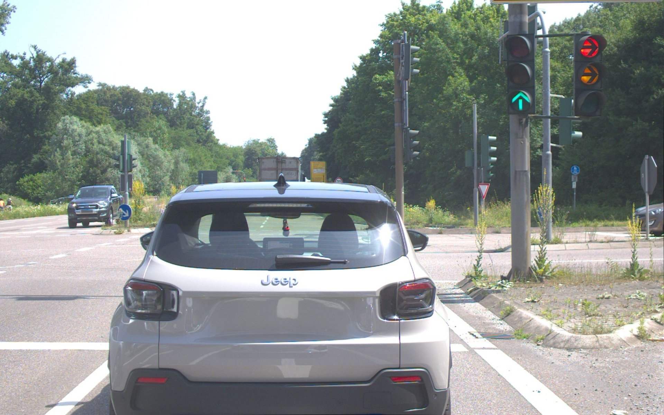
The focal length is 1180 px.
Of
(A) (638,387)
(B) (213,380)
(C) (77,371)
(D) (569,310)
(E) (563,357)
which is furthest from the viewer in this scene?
(D) (569,310)

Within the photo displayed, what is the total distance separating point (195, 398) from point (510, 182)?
61.8 metres

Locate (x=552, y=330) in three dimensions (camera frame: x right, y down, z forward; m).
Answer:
(2.21, 1.26, 11.77)

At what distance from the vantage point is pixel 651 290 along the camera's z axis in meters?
15.5

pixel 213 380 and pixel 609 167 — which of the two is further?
pixel 609 167

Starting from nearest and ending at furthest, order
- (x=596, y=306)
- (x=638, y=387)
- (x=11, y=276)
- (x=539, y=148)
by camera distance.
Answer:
(x=638, y=387)
(x=596, y=306)
(x=11, y=276)
(x=539, y=148)

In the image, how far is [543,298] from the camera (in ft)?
47.7

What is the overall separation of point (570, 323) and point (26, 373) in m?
5.52

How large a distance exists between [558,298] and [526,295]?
0.57 metres

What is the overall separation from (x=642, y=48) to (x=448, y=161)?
53.8 ft

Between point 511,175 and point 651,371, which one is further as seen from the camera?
point 511,175

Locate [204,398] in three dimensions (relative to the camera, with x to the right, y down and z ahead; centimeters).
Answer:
(-58, 90, 552)

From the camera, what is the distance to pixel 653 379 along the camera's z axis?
30.8 feet

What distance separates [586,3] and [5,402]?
1083 centimetres

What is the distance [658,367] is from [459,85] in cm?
5903

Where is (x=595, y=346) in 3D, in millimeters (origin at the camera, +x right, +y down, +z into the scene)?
(2448, 1306, 10917)

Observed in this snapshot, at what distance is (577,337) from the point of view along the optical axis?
11203 mm

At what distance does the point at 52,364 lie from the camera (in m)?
10.0

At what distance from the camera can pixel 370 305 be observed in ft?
18.2

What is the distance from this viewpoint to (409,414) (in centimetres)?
556

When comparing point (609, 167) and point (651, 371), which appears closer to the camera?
point (651, 371)

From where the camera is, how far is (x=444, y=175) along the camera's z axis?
7035 cm

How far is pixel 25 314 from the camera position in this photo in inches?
550
